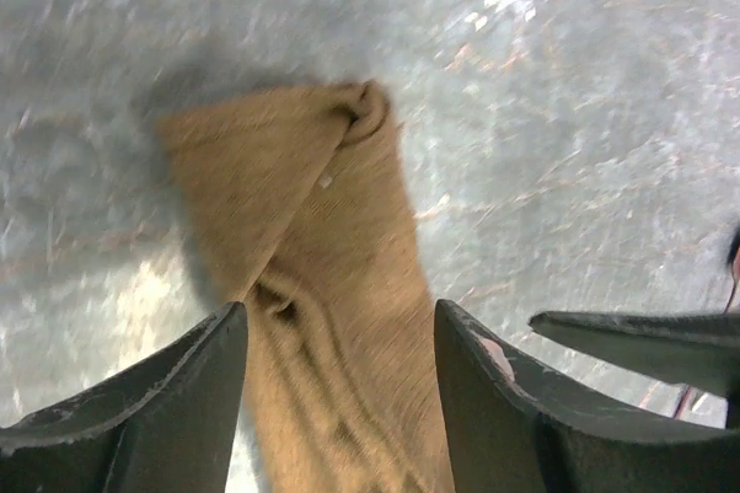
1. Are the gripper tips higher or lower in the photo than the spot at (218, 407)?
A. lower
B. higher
B.
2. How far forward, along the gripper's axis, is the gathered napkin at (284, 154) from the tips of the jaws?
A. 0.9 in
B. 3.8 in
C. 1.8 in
C.
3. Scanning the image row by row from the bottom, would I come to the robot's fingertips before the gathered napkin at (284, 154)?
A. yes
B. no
A.
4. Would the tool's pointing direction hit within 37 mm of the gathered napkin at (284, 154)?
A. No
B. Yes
B.
